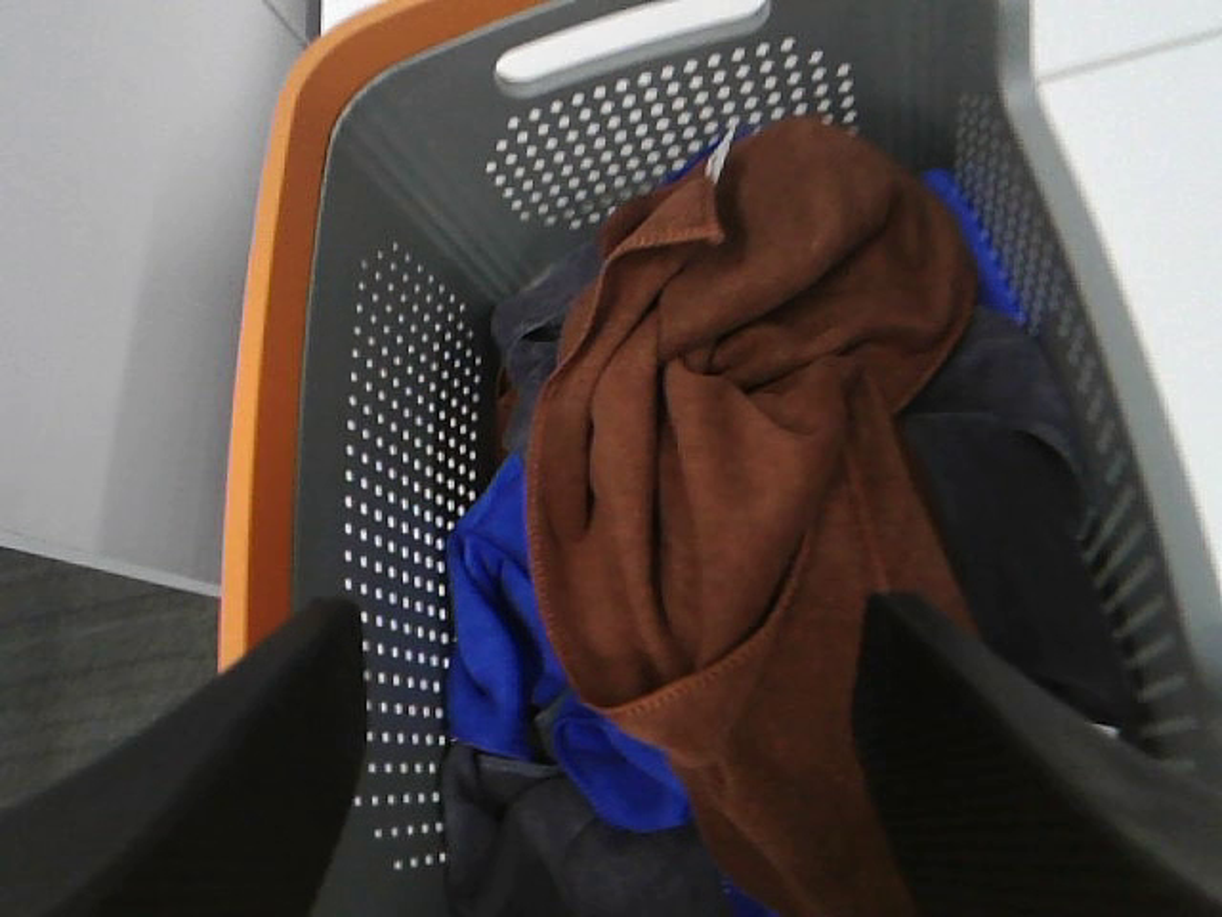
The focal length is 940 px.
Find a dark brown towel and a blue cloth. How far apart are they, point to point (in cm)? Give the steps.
Dark brown towel: pixel (722, 505), depth ≈ 28.9 cm
Blue cloth: pixel (506, 677), depth ≈ 37.4 cm
Difference in the image plane ≈ 10.7 cm
Depth difference = 37.4 - 28.9 = 8.5 cm
Total distance = √(difference in the image plane² + depth difference²) = √(10.7² + 8.5²) = 13.7 cm
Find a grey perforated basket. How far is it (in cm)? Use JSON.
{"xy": [461, 182], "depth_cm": 43.9}
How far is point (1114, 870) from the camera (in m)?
0.066
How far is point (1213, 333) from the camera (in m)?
0.415
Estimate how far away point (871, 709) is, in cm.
11.5
